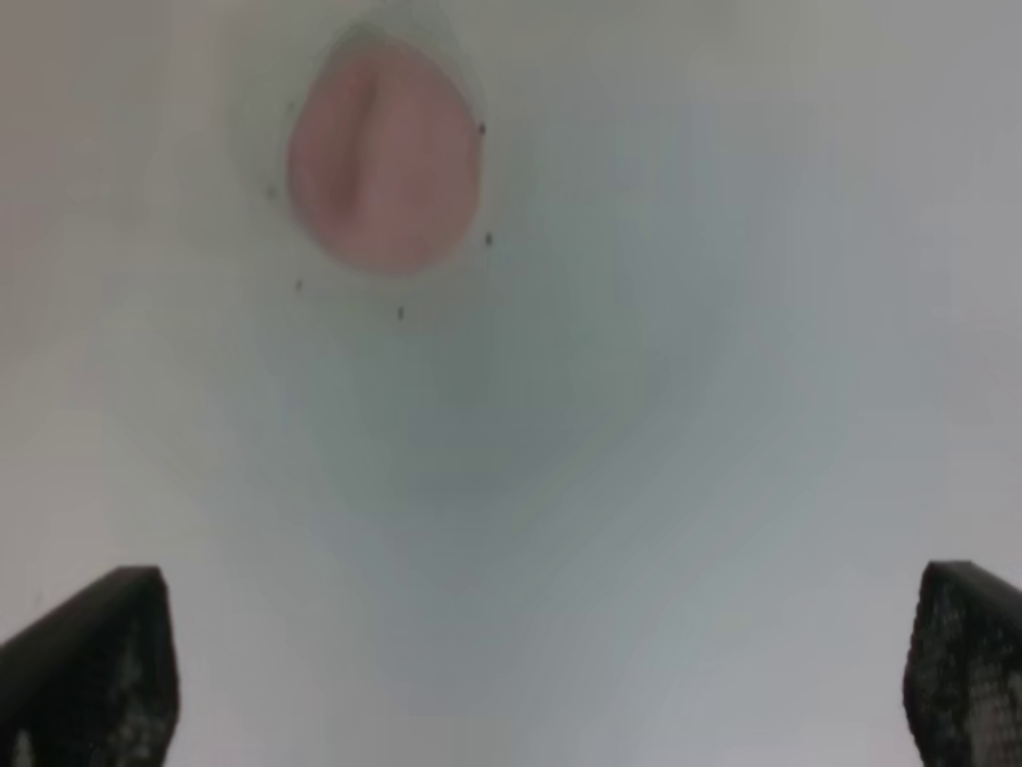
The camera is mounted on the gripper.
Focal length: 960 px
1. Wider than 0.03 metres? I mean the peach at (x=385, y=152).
Yes.
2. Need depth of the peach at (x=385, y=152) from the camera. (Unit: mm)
320 millimetres.
